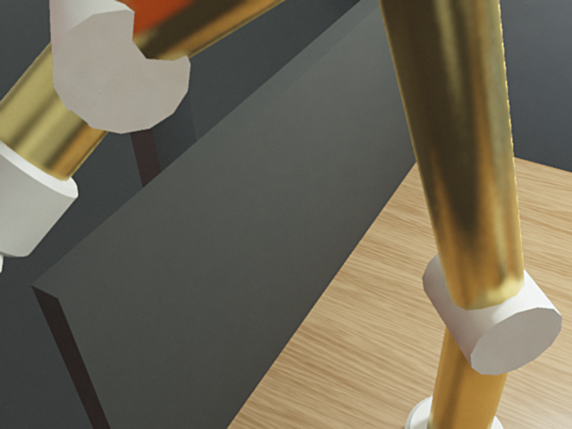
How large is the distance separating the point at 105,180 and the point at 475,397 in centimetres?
204.5

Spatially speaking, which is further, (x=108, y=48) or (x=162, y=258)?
(x=162, y=258)

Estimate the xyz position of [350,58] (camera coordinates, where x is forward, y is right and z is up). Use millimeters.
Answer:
(572, 57, 137)

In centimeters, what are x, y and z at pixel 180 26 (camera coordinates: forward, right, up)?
(28.3, -4.6, 8.2)

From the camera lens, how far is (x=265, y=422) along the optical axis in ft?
1.93

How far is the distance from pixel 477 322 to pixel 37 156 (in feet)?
0.87

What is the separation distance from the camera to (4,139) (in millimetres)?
304

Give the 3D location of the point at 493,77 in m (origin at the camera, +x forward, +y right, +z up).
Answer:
(0.282, 0.090, 0.059)

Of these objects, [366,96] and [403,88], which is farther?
[366,96]

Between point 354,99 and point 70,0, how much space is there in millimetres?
346

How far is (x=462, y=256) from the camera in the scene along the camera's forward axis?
1.191ft

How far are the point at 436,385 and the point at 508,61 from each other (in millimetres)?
691

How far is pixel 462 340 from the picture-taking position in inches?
15.92

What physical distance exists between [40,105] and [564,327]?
1.816 feet

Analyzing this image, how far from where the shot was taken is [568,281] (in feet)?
2.30

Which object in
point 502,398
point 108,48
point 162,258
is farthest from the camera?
point 502,398

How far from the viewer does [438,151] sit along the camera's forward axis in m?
0.31

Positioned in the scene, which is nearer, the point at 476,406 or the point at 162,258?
the point at 162,258

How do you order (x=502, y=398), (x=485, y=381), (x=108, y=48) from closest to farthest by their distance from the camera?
(x=108, y=48), (x=485, y=381), (x=502, y=398)

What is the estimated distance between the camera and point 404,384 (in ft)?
2.01

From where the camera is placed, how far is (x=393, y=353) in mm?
640

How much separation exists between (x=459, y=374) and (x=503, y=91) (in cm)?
22.9

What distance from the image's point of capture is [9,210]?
30.2 cm
